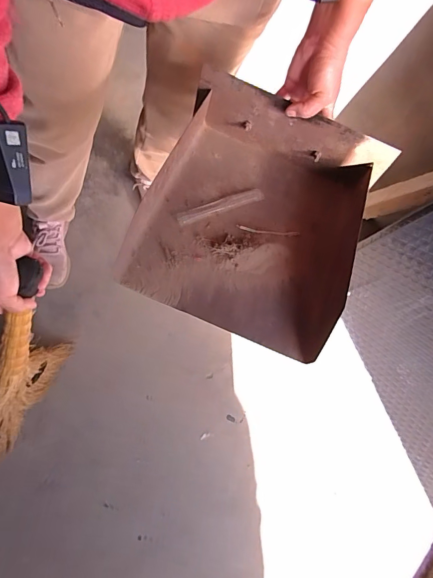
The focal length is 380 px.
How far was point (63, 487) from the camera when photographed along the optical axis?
946 mm

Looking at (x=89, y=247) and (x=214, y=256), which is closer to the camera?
(x=214, y=256)

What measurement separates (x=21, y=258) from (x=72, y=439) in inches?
27.06

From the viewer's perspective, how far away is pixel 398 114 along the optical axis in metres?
0.989

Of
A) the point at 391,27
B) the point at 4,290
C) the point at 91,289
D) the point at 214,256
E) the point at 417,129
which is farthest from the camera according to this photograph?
the point at 91,289

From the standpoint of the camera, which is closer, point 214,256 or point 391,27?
point 214,256

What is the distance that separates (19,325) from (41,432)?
1.780 ft

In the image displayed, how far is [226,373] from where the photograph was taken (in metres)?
1.100

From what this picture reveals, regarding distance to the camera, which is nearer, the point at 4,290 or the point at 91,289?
the point at 4,290

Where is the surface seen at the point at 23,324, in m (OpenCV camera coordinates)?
(-0.266, 0.048, 0.524)

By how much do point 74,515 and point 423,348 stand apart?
37.71 inches

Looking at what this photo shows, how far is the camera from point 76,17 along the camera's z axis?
49.1cm

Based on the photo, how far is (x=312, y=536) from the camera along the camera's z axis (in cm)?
127.0

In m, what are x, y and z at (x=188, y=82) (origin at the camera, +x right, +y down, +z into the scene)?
(-0.045, -0.326, 0.601)

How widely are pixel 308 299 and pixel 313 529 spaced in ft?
3.748

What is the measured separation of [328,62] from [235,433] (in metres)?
0.920

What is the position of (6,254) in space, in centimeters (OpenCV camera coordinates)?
(-22.5, -3.7, 40.8)

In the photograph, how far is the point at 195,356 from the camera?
1.096 metres

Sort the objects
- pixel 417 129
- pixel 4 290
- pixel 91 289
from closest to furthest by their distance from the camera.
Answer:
1. pixel 4 290
2. pixel 417 129
3. pixel 91 289

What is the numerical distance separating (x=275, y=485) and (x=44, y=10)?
1446 mm

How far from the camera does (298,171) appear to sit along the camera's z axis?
0.596m

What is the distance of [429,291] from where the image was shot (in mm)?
844

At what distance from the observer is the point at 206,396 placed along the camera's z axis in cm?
107.7
